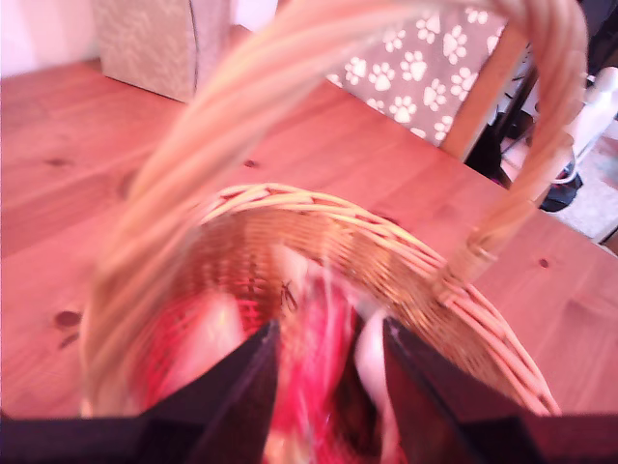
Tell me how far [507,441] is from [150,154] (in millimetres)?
421

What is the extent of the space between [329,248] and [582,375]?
0.751 feet

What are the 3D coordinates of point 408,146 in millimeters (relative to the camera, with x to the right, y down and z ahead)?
(108, -105, 508)

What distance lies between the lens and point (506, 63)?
43.4 cm

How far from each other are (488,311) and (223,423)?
0.585 ft

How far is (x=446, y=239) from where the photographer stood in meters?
0.413

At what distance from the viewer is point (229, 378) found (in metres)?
0.094

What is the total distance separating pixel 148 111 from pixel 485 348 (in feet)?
1.341

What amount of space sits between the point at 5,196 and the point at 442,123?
435 millimetres

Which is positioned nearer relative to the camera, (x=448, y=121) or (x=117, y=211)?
(x=117, y=211)

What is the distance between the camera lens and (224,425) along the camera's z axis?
0.273ft

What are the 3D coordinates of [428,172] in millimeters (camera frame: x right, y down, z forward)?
(123, -71, 480)

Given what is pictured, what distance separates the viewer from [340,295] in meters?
0.283

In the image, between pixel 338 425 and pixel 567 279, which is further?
pixel 567 279

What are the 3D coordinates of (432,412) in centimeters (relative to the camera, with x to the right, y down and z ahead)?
(2.3, 3.5, 8.8)

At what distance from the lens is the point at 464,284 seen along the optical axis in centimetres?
22.3

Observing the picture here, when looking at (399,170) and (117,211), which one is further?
(399,170)

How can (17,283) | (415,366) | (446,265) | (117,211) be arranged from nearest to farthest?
1. (415,366)
2. (446,265)
3. (17,283)
4. (117,211)

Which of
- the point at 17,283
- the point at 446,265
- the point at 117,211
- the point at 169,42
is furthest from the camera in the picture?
the point at 169,42

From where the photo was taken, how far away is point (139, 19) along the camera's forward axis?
0.433m

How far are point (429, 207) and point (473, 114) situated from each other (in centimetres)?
12.3

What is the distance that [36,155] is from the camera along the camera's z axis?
396mm

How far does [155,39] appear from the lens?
1.453 ft
